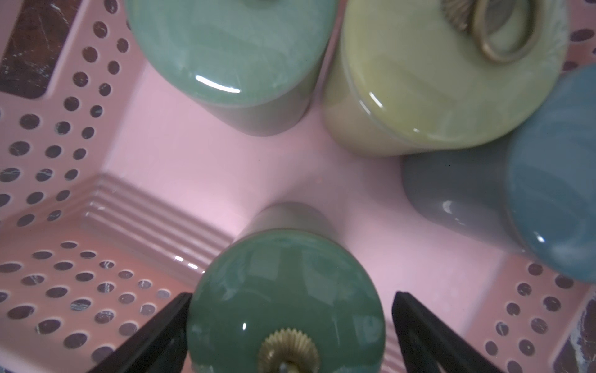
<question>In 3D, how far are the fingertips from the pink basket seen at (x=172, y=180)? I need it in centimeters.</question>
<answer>12.9 cm.</answer>
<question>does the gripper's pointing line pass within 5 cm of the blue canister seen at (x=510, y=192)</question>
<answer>No.</answer>
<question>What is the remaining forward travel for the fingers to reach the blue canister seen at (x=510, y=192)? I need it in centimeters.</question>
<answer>0.8 cm.</answer>
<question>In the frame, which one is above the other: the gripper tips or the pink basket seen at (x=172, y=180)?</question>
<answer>The pink basket seen at (x=172, y=180).</answer>
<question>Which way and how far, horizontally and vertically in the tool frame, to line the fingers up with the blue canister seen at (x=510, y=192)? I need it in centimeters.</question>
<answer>Right 8.2 cm / up 4.9 cm.</answer>
